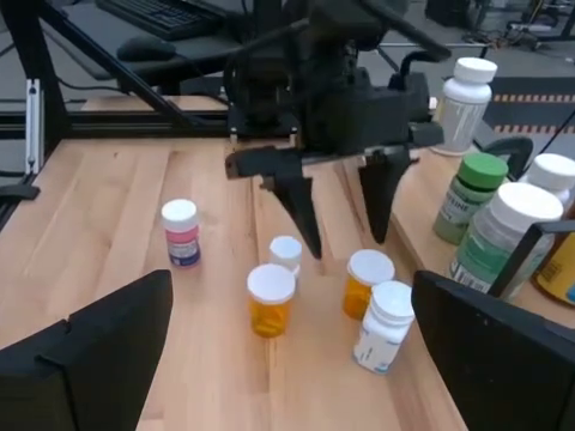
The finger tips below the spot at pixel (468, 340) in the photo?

no

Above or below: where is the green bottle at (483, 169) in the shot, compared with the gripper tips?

above

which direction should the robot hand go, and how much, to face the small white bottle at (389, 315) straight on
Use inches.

3.8 to the right, 5.3 down

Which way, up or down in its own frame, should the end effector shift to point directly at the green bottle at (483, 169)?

down

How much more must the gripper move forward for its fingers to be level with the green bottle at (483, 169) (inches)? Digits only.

11.5

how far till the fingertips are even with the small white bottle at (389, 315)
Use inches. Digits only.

7.2

